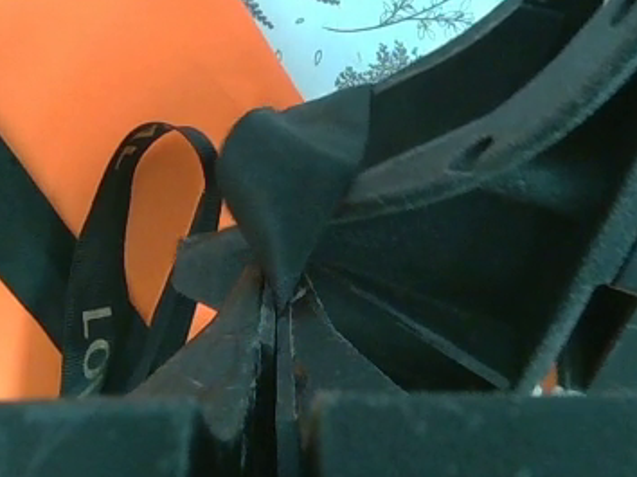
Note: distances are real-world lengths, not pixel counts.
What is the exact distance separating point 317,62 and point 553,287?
0.158 metres

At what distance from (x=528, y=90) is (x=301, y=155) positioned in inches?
1.66

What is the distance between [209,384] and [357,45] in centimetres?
20.4

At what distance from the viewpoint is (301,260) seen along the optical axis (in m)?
0.130

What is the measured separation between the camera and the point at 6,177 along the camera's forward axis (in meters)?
0.193

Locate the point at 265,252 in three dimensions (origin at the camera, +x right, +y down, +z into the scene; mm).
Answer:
(-10, 3, 131)

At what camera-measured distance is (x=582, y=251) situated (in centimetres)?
12.1

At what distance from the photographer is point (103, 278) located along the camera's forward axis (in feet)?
0.686

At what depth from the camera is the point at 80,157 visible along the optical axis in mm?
202

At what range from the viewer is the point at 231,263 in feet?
0.501

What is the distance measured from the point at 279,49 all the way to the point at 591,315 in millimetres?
157

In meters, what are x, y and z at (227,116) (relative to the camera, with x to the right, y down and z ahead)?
(-0.029, -0.039, 0.218)

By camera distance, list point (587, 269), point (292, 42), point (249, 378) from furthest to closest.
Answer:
point (292, 42) → point (587, 269) → point (249, 378)

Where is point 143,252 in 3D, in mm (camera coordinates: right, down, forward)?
(-54, 4, 215)

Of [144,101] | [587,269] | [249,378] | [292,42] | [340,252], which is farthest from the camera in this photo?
[292,42]

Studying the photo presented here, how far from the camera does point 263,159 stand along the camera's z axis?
135 millimetres

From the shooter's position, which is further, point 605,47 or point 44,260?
point 44,260

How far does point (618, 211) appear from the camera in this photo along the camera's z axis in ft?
0.360

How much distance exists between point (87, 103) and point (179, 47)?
0.033 meters

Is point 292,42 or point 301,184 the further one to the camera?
point 292,42

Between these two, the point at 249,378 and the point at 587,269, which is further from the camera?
the point at 587,269

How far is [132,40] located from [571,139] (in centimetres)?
13.7

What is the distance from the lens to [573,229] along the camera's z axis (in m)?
0.123
